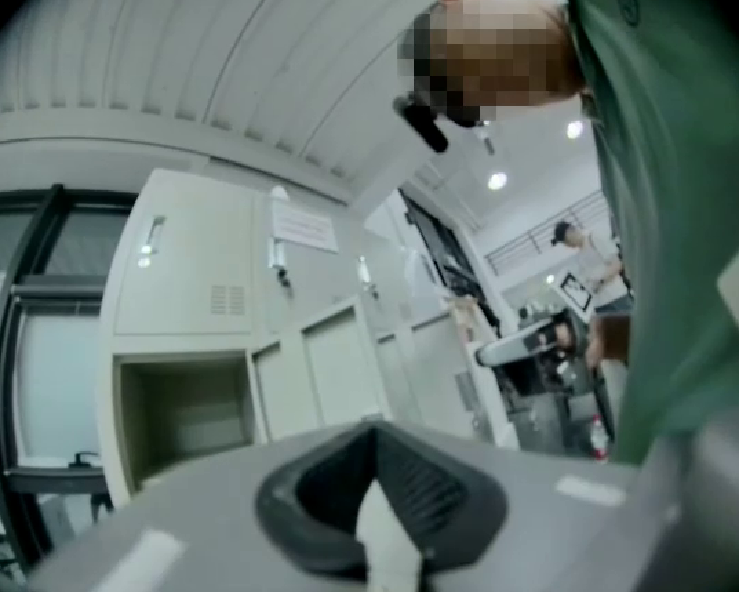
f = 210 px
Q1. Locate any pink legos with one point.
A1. no pink legos in view

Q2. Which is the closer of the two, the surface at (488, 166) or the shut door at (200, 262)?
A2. the shut door at (200, 262)

